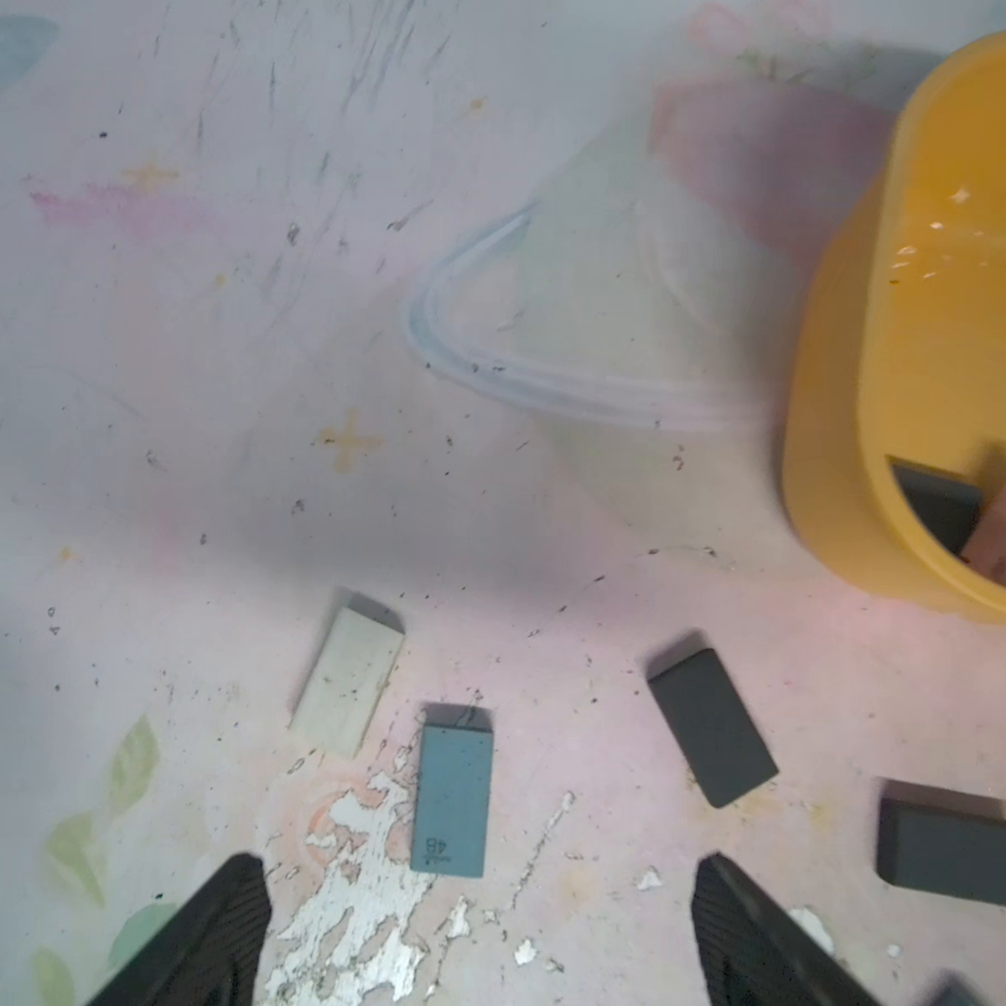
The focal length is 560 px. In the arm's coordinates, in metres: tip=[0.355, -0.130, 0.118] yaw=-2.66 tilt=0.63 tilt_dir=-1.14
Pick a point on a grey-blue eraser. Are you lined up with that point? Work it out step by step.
Grey-blue eraser: at (458, 752)
Spot straight below the gripper: (478, 733)
Error right in the picture ≈ -0.006 m
Error up in the picture ≈ -0.006 m
Picture right, in the arm's axes = (cos(yaw), sin(yaw)) = (cos(-2.66), sin(-2.66)) = (-0.886, -0.463)
Picture up, in the arm's axes = (-sin(yaw), cos(yaw)) = (0.463, -0.886)
Move = error right · picture right + error up · picture up = -0.006 · (-0.886, -0.463) + (-0.006) · (0.463, -0.886) = (0.003, 0.008) m
Target = tip + move = (0.355, -0.130) + (0.003, 0.008) = (0.358, -0.122) m
Length of the move = √(0.003² + 0.008²) = 0.009 m
Lined up (within 0.02 m)? 0.009 < 0.02, so yes
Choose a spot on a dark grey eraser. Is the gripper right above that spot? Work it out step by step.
Dark grey eraser: at (956, 853)
Spot straight below the gripper: (478, 733)
Error right in the picture ≈ 0.159 m
Error up in the picture ≈ -0.038 m
Picture right, in the arm's axes = (cos(yaw), sin(yaw)) = (cos(-2.66), sin(-2.66)) = (-0.886, -0.463)
Picture up, in the arm's axes = (-sin(yaw), cos(yaw)) = (0.463, -0.886)
Move = error right · picture right + error up · picture up = 0.159 · (-0.886, -0.463) + (-0.038) · (0.463, -0.886) = (-0.158, -0.040) m
Target = tip + move = (0.355, -0.130) + (-0.158, -0.040) = (0.197, -0.170) m
Length of the move = √((-0.158)² + (-0.040)²) = 0.163 m
Lined up (within 0.02 m)? 0.163 ≥ 0.02, so no
